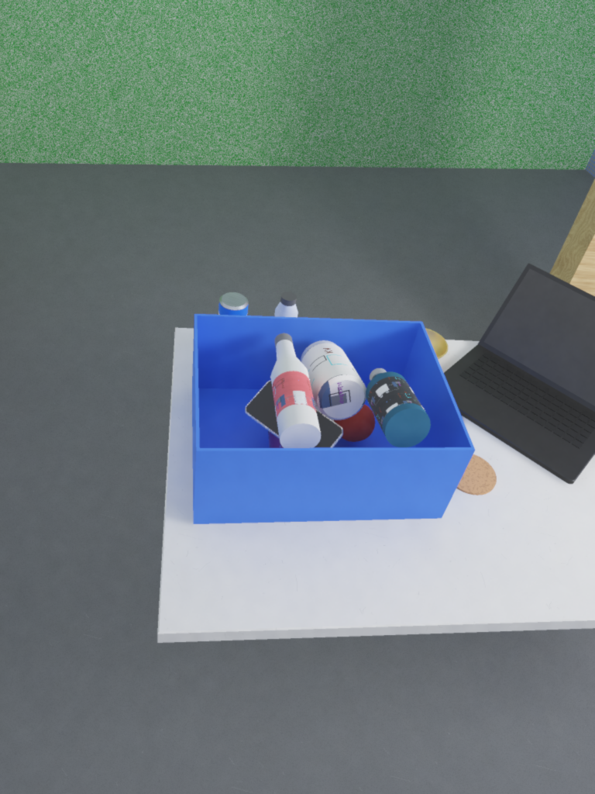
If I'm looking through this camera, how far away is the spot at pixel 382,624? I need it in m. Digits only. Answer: 0.91
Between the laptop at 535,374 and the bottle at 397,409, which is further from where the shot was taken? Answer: laptop
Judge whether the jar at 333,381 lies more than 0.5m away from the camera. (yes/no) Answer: Yes.
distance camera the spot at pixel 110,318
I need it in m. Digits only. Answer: 2.46
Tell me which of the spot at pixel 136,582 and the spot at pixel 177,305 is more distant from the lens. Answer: spot at pixel 177,305
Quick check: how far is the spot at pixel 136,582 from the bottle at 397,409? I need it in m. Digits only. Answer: 1.06
